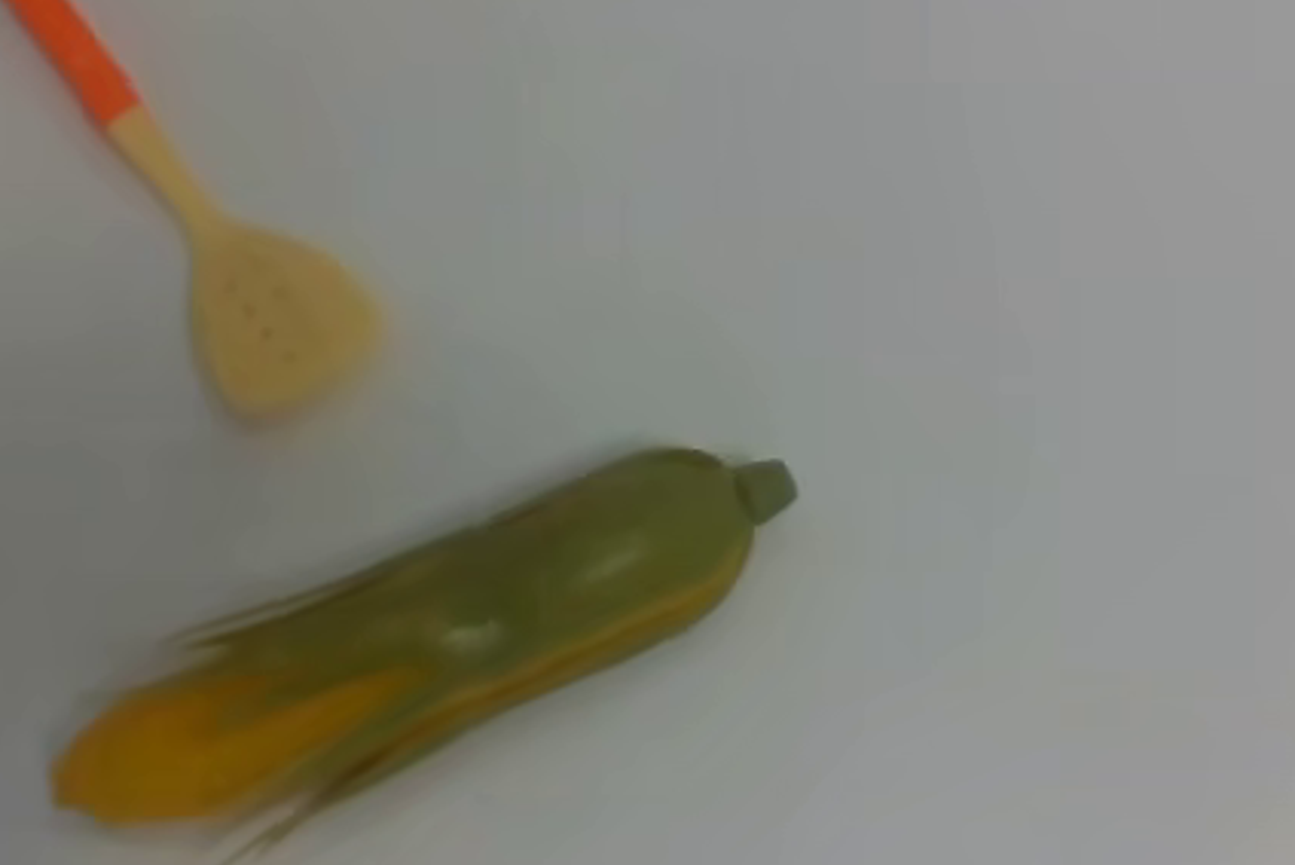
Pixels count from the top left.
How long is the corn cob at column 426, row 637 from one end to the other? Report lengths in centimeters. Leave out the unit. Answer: 19.8
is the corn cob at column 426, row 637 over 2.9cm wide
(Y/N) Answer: Y
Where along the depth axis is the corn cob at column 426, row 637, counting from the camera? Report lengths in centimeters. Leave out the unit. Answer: 46.7
